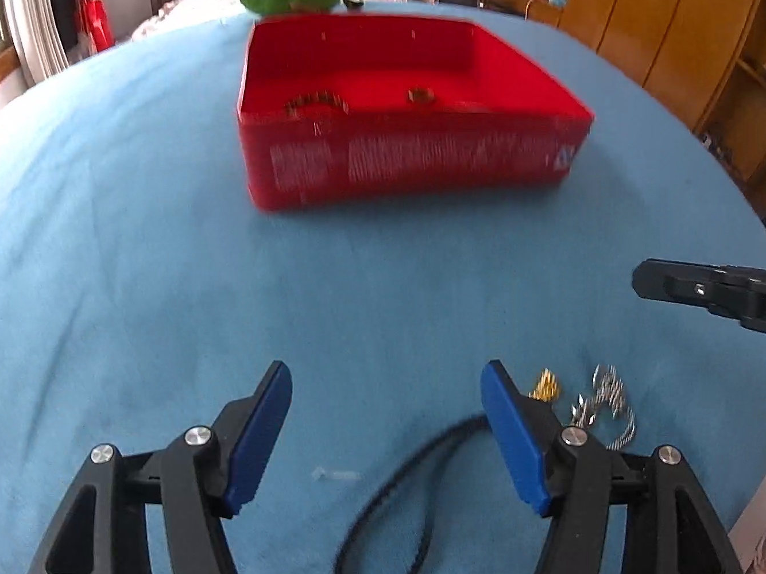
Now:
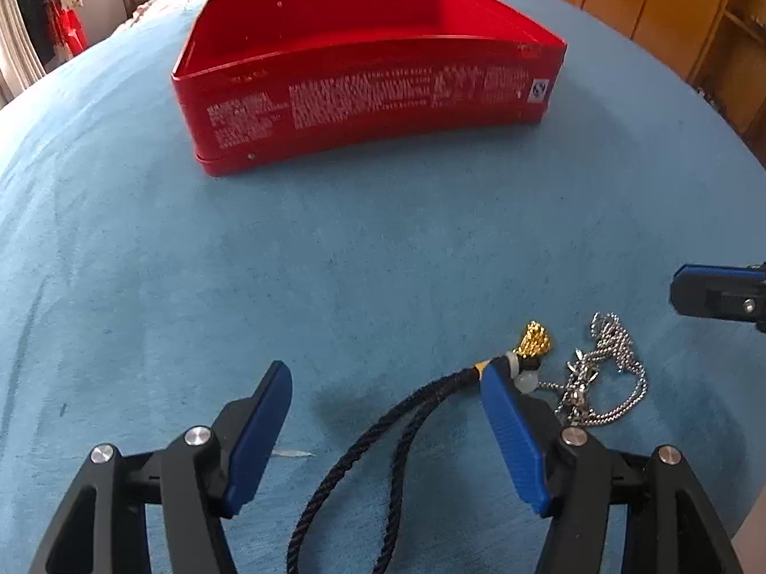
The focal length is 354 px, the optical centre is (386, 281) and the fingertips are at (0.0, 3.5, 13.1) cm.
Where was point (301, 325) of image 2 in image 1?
[350, 364]
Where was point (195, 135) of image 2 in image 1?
[252, 173]
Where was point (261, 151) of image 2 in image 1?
[312, 193]
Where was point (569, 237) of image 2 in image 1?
[581, 296]
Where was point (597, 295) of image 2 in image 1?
[601, 349]
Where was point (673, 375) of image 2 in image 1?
[660, 419]
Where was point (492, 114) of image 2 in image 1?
[521, 176]
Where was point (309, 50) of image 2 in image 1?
[366, 106]
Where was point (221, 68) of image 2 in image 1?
[291, 119]
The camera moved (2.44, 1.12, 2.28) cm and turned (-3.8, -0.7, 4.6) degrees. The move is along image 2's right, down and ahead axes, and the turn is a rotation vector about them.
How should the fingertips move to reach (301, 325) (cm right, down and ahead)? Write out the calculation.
Match in image 1: (350, 364)
Lens distortion: small
Corrected for the turn = (350, 364) rotated by (3.8, 0.7, -4.6) degrees = (361, 342)
Parallax in x = 361 - 301 = 60 px
Pixels from centre = 361 - 386 = -25 px
Depth = (focal length * move right - pixels from centre * move ahead) / parallax = (354 * 2.44 - (-25) * 2.28) / 60 = (863.76 - (-57)) / 60 = 920.76 / 60 = 15.3 cm
Right of the camera ≈ -3.8 cm
Down from the camera ≈ 2.0 cm
From the fingertips = (right, down, depth) - fingertips = (-3.8, 2.0, 15.3) - (0.0, 3.5, 13.1) = (-3.8, -1.5, 2.2) cm
Between the fingers? no
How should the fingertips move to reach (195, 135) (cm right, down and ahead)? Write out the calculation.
Match in image 1: (252, 173)
Lens distortion: too large to triangulate
Depth ≈ 16.1 cm
Right of the camera ≈ -10.5 cm
Down from the camera ≈ -8.0 cm
From the fingertips = (right, down, depth) - fingertips = (-10.5, -8.0, 16.1) - (0.0, 3.5, 13.1) = (-10.5, -11.5, 3.0) cm
Between the fingers? no
